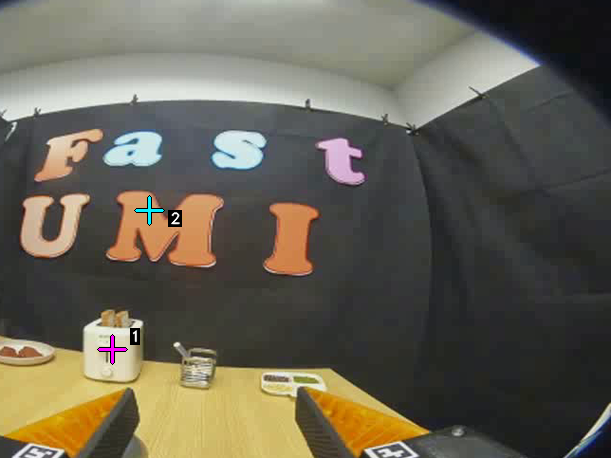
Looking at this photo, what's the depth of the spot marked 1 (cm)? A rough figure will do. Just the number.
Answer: 56
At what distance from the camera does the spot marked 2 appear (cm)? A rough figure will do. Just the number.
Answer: 97
